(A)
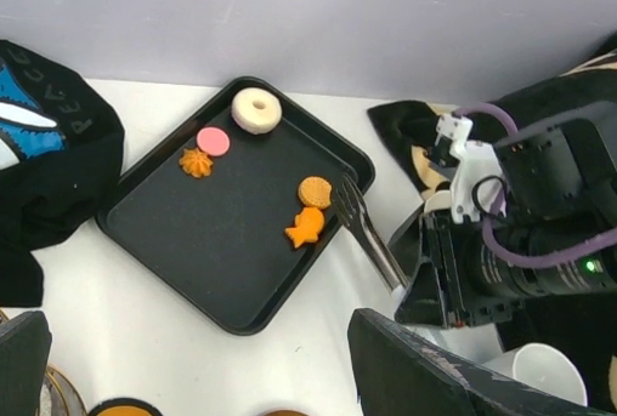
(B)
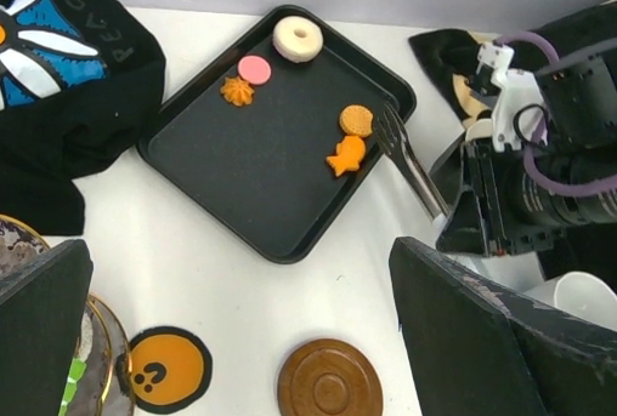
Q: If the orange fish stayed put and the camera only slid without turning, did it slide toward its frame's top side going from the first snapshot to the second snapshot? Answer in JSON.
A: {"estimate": "no"}
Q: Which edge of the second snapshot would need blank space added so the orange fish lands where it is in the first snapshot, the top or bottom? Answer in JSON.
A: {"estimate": "top"}
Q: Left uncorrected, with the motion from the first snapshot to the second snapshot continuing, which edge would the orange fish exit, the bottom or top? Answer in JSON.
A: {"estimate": "top"}
